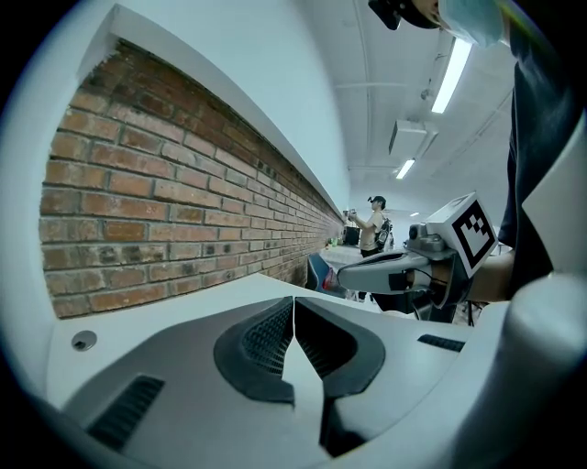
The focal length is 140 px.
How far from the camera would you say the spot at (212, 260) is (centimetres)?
Roughly 48.2 cm from the viewpoint.
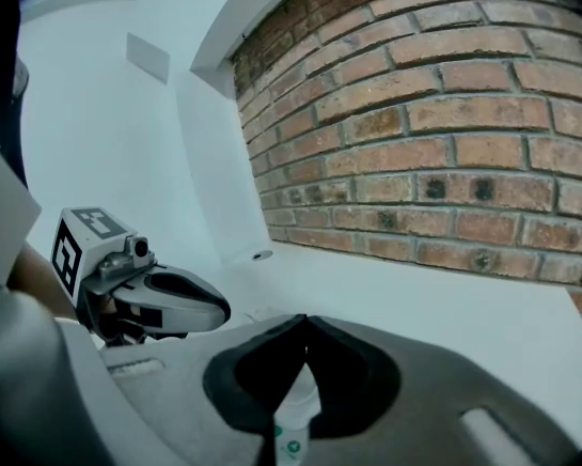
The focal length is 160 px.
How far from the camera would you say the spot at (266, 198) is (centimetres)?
Roughly 54.3 cm from the viewpoint.
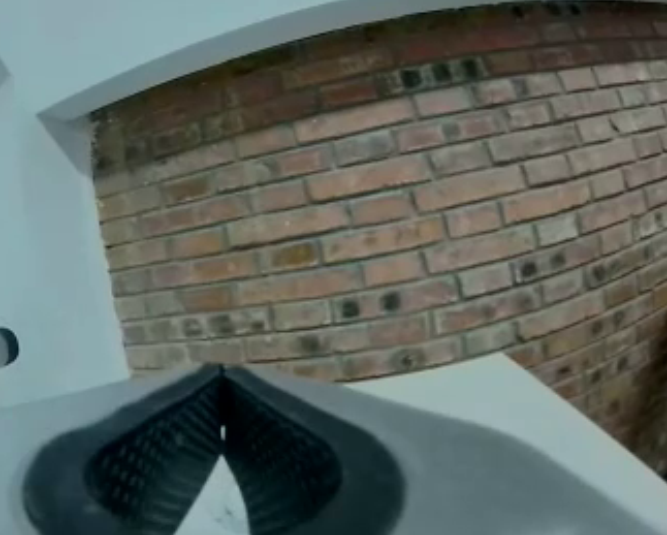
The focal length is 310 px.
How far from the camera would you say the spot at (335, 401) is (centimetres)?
Roughly 9.0 cm from the viewpoint.
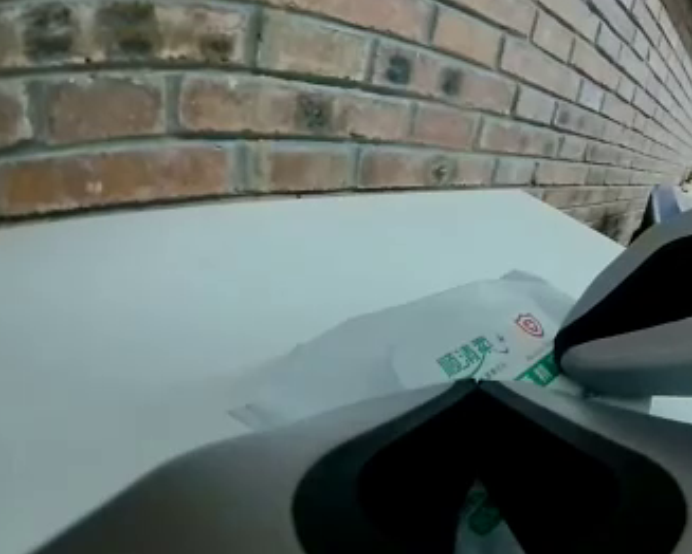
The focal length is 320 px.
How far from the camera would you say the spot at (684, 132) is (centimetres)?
Roughly 81.0 cm from the viewpoint.
